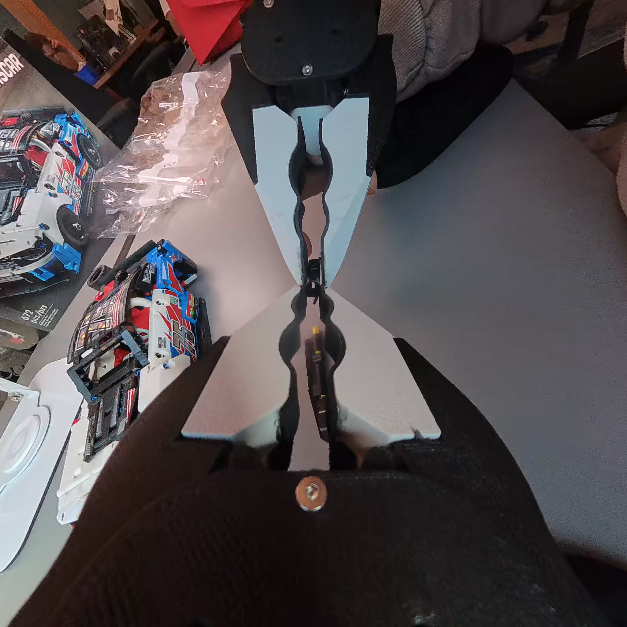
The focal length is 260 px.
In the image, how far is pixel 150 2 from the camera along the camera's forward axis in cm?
270.3

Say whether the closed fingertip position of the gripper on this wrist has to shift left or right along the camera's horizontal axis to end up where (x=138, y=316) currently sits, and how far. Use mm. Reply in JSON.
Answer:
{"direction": "left", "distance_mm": 168}

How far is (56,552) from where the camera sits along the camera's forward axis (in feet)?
0.750

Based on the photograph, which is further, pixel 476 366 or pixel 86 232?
pixel 86 232

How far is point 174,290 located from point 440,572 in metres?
0.292

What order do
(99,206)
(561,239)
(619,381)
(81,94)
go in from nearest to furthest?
(619,381)
(561,239)
(99,206)
(81,94)

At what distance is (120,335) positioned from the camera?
0.220m

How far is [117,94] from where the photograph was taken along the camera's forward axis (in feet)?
7.595

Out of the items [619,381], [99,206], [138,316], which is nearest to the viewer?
[619,381]

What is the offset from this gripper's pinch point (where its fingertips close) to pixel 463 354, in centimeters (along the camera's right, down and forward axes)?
(9.1, 4.0, 0.7)

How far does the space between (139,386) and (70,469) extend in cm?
7.6

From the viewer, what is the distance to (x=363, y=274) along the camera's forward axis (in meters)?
0.221

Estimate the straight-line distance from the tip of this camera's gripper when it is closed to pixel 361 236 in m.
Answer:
0.114

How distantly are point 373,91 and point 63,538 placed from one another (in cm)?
41.5

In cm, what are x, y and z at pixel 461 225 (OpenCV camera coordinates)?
(11.3, -6.7, 20.1)

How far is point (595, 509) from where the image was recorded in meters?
0.110

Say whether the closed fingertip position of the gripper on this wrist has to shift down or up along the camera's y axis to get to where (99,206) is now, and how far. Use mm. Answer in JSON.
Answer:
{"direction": "up", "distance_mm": 196}

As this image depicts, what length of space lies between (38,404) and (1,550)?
0.526 feet

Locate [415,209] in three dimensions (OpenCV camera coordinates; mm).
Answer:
(88, -91, 229)

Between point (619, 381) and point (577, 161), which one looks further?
point (577, 161)

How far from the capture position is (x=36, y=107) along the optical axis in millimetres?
435

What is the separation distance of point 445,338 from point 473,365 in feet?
0.074

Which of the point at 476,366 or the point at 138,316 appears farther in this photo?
the point at 138,316

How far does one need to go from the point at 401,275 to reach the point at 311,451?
0.466 ft

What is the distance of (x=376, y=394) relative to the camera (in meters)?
0.075

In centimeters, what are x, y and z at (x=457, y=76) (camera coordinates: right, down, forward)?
(13.5, -22.3, 24.7)

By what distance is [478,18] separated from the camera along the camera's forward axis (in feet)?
0.621
